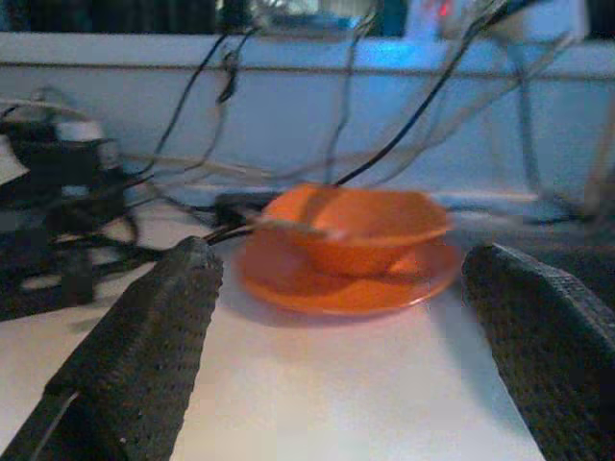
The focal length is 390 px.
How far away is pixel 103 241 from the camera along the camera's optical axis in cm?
42.9

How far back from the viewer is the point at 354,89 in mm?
504

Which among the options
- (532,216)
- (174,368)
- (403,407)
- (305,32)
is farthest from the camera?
(532,216)

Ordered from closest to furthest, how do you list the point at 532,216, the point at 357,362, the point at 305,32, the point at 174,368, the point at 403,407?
the point at 174,368
the point at 403,407
the point at 357,362
the point at 305,32
the point at 532,216

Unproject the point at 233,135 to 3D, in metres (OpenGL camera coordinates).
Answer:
(-0.105, 0.131, -0.539)

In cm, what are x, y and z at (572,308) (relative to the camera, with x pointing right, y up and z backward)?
(4.5, -1.3, -6.6)

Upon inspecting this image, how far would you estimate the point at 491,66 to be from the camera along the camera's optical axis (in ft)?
1.568

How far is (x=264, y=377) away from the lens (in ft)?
0.849

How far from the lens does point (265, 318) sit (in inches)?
12.74

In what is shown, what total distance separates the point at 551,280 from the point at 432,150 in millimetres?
491

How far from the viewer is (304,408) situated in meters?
0.234

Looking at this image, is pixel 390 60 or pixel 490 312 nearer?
pixel 490 312

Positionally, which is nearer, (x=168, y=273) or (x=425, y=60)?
(x=168, y=273)

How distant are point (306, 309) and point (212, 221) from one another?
251 mm

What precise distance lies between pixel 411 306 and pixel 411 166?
0.259 m

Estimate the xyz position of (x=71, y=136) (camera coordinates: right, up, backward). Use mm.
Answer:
(-293, 116, -479)

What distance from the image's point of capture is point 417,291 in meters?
0.350

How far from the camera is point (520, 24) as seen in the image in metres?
0.453

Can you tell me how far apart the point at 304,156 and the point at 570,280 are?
0.484 m

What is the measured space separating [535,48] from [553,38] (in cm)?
2.0

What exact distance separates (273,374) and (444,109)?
1.336ft

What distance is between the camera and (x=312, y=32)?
0.461 meters
